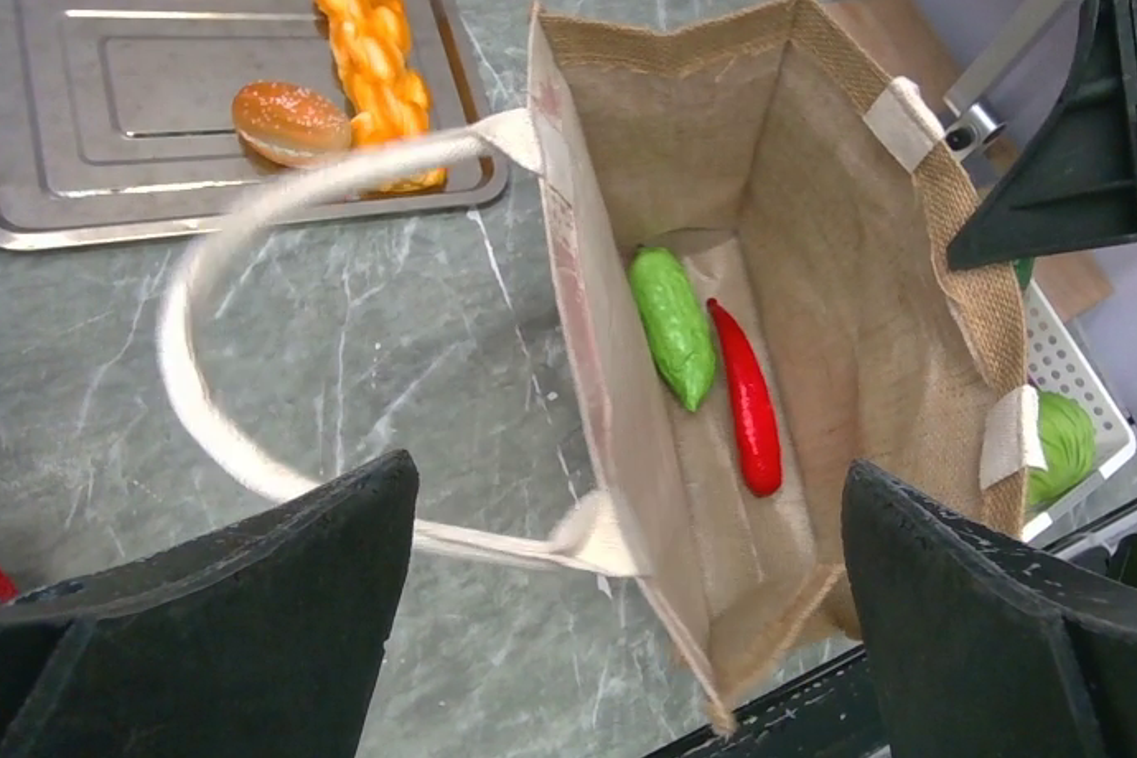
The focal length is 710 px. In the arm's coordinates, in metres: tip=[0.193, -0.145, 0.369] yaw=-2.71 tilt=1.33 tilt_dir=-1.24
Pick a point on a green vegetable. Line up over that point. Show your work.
Green vegetable: at (674, 328)
Where the gripper would land: (446, 621)
Gap right in the picture ≈ 0.110 m
Gap up in the picture ≈ 0.176 m
Picture right, in the arm's axes = (cos(yaw), sin(yaw)) = (cos(-2.71), sin(-2.71)) = (-0.908, -0.418)
Picture up, in the arm's axes = (-sin(yaw), cos(yaw)) = (0.418, -0.908)
Move = gap right · picture right + gap up · picture up = 0.110 · (-0.908, -0.418) + 0.176 · (0.418, -0.908) = (-0.026, -0.206) m
New position = tip + move = (0.193, -0.145) + (-0.026, -0.206) = (0.167, -0.351) m
Length of the move = √((-0.026)² + (-0.206)²) = 0.208 m
Lined up to begin with (within 0.02 m)? 0.208 ≥ 0.02, so no
